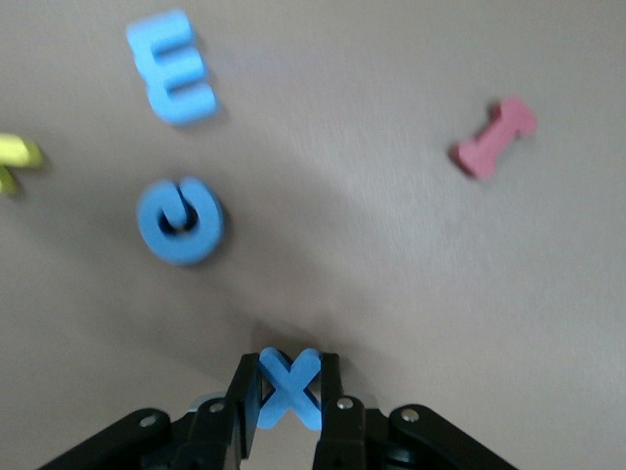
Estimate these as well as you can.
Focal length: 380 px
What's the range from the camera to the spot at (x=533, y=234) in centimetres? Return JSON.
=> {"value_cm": 15.9}
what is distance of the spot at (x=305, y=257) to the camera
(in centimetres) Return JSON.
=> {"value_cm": 15.7}
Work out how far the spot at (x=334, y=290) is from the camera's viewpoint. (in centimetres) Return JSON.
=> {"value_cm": 15.9}
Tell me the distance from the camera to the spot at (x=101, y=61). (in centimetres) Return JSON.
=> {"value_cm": 14.6}
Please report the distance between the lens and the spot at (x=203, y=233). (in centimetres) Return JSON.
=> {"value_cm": 14.7}
